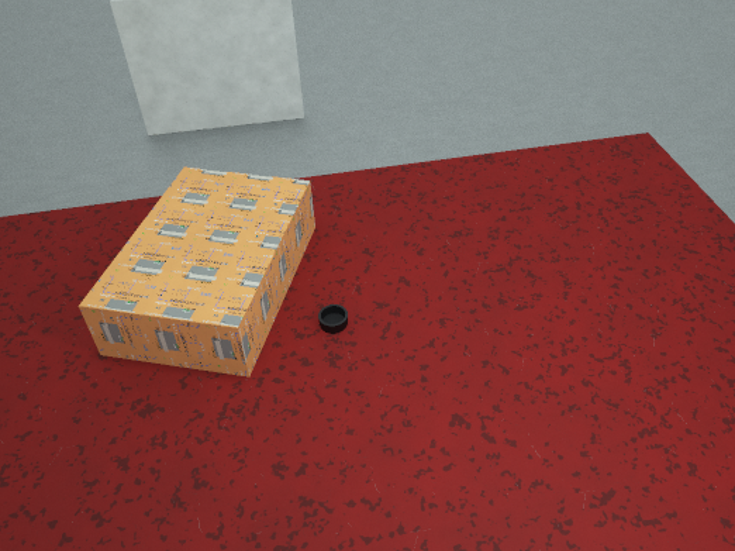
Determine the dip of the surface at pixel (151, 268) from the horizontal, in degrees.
0°
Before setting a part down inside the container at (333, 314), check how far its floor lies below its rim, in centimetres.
1.2 cm
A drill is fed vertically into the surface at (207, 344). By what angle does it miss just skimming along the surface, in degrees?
0°
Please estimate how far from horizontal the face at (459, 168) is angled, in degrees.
0°
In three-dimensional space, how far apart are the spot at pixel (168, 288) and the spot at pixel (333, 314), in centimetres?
19.1 cm
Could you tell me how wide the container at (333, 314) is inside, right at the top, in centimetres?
2.9 cm
